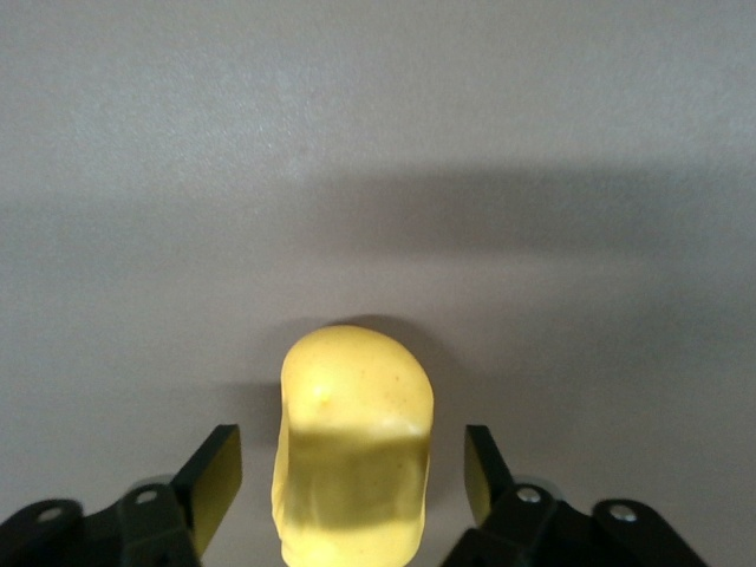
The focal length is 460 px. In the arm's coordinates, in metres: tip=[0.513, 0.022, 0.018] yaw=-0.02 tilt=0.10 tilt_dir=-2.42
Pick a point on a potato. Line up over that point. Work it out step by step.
Potato: at (353, 455)
Spot straight below the gripper: (352, 461)
Offset right in the image ≈ 0.005 m
Offset up in the image ≈ 0.018 m
Image right, in the arm's axes = (cos(yaw), sin(yaw)) = (cos(-0.02), sin(-0.02)) = (1.000, -0.020)
Image up, in the arm's axes = (-sin(yaw), cos(yaw)) = (0.020, 1.000)
Move = offset right * image right + offset up * image up = 0.005 * (1.000, -0.020) + 0.018 * (0.020, 1.000) = (0.005, 0.018) m
Goal = tip + move = (0.513, 0.022) + (0.005, 0.018) = (0.518, 0.040) m
Distance to move = sqrt(0.005^2 + 0.018^2) = 0.019 m
Lined up to begin with (within 0.02 m)? 0.019 < 0.02, so yes
